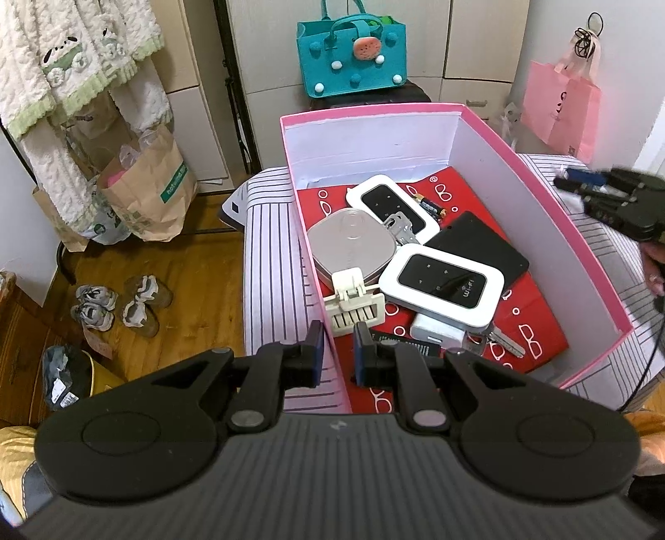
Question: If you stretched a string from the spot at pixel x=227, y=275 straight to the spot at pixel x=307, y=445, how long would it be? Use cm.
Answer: 110.4

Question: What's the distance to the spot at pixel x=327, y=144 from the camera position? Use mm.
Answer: 309

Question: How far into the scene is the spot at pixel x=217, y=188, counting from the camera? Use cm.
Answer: 129.0

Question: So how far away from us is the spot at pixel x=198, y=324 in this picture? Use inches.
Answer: 38.3

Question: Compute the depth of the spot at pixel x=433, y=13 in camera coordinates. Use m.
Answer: 0.738

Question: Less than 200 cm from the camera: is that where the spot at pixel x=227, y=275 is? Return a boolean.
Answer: true

